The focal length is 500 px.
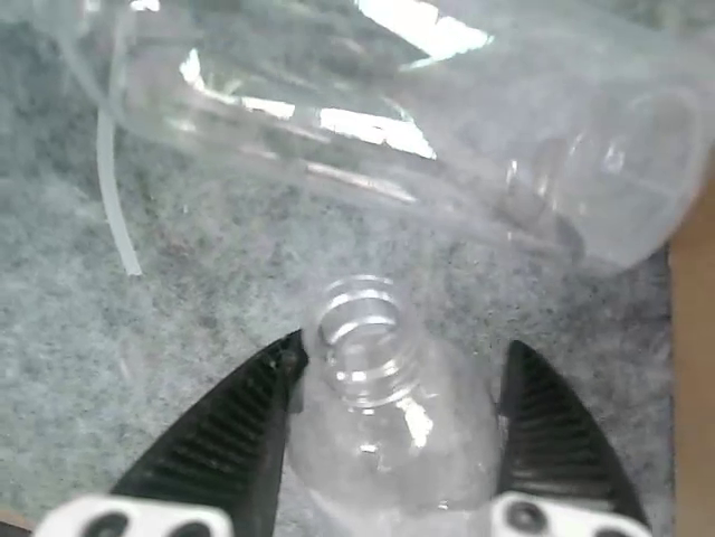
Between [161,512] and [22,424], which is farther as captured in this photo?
[22,424]

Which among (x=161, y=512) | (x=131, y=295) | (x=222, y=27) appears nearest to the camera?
(x=161, y=512)

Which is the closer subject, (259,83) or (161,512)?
(161,512)

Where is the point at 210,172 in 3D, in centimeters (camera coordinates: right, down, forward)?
(-3.6, -2.2, 11.5)

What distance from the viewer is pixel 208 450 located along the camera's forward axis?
0.300ft

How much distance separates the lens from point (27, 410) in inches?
5.51

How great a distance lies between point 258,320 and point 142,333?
0.030 m

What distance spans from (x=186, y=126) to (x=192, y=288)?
39 millimetres

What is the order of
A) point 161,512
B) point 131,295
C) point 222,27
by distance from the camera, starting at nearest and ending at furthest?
point 161,512, point 222,27, point 131,295

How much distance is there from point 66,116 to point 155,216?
2.7 centimetres

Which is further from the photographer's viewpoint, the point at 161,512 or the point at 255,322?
the point at 255,322

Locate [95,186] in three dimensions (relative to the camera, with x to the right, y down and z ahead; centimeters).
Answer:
(-6.2, -1.9, 11.5)

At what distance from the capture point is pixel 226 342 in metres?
0.133

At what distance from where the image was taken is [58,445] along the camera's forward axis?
0.146m

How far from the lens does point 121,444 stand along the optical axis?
0.146 m

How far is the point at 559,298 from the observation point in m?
0.133

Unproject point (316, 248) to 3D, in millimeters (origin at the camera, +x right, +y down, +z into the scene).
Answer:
(-13, -5, 123)

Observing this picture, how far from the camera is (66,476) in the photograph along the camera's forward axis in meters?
0.152

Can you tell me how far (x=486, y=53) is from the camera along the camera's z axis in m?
0.106

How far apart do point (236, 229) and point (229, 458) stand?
53 mm

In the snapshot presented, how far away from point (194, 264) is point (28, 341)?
0.049 m

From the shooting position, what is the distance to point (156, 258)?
12.3cm

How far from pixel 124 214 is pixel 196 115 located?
1.17 inches
